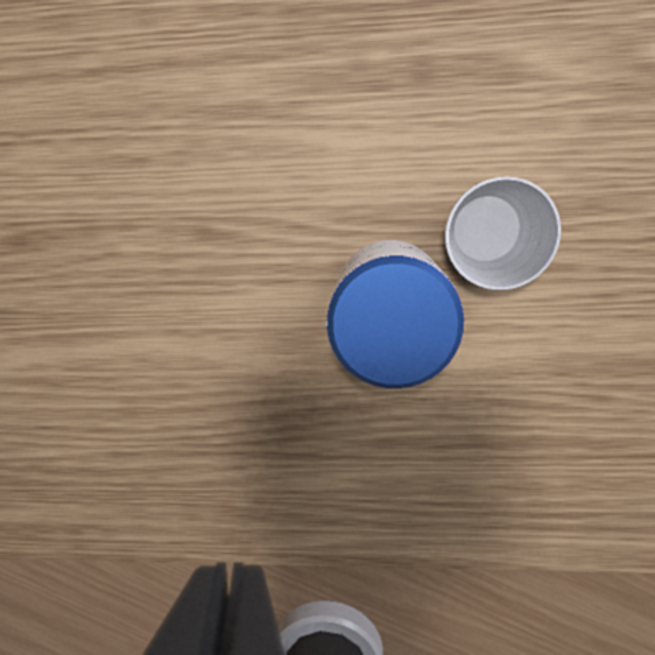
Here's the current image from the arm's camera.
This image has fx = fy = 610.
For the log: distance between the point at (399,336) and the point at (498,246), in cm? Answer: 13 cm
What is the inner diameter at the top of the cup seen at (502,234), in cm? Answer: 6 cm
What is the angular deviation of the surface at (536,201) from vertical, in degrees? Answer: 8°
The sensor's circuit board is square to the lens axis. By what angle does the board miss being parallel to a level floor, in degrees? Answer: 13°
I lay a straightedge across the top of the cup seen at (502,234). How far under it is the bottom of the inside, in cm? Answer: 5 cm
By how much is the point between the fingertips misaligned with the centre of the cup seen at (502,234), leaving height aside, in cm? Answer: 10 cm
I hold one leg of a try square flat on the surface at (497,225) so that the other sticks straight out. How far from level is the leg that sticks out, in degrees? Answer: 90°
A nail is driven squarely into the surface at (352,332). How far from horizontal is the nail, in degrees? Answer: 90°
